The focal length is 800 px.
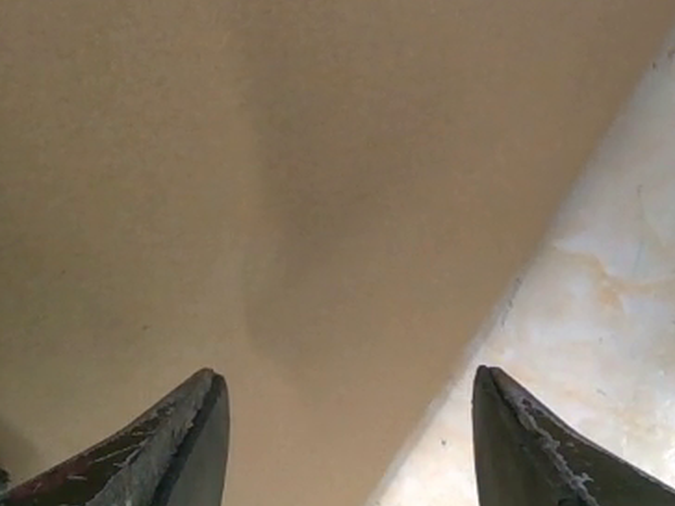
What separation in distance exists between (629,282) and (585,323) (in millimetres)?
17

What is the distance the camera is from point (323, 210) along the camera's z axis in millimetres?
200

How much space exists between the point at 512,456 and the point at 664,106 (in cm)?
13.1

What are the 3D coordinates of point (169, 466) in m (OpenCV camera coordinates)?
(-0.022, 0.028, 0.104)

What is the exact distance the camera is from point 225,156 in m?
0.17

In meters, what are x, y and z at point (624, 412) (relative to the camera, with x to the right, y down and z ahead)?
(0.079, 0.044, 0.217)

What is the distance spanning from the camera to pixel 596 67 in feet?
0.66

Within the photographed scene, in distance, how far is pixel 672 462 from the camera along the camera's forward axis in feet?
0.69

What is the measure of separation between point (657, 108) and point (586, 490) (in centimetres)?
14.8

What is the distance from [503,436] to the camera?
0.12m

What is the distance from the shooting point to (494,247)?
22.6 centimetres

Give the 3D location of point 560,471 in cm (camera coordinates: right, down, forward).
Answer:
(2.7, 2.6, 9.3)

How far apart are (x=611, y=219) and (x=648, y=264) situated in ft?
0.05

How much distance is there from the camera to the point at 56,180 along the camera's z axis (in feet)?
0.50

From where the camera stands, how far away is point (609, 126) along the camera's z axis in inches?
8.46

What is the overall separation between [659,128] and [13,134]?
0.510 feet

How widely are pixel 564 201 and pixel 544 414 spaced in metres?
0.12

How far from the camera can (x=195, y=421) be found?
0.12m
